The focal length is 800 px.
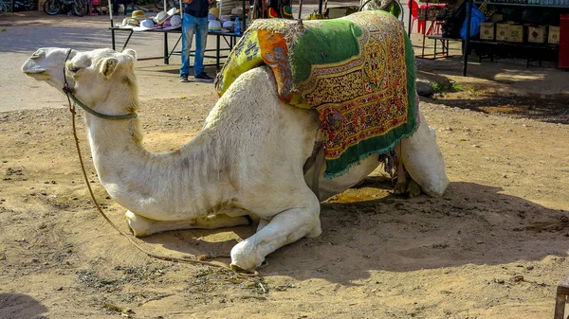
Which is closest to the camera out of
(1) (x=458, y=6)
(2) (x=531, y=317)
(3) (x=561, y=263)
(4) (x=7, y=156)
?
(2) (x=531, y=317)

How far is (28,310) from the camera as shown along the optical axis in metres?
4.49

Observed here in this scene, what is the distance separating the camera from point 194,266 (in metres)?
5.18

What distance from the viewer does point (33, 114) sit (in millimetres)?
10008

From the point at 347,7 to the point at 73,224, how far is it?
31.7ft

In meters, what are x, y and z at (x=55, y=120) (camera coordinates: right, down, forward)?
(-2.73, -0.46, 9.59)

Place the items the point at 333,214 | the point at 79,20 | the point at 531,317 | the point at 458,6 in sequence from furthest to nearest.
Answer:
the point at 79,20, the point at 458,6, the point at 333,214, the point at 531,317

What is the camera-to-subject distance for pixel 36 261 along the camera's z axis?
528 centimetres

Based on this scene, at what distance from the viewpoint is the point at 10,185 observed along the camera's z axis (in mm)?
6883

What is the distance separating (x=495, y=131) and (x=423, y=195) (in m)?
3.07

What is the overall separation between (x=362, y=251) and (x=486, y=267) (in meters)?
0.83

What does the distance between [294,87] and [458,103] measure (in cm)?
769

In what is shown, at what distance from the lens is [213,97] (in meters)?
11.6

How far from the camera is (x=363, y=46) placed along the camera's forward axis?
5926mm

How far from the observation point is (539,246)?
553 cm

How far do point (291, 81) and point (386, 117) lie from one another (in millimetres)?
1047

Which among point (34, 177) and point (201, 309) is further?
point (34, 177)

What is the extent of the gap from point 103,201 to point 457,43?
14.2 metres

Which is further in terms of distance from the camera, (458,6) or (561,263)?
(458,6)

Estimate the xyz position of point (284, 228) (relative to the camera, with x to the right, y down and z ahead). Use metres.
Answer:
(0.00, 0.45, 5.22)

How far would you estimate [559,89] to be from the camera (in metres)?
13.8

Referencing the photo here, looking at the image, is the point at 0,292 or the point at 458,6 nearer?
the point at 0,292

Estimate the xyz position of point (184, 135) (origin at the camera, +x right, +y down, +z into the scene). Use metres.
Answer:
(-1.08, -0.25, 8.63)
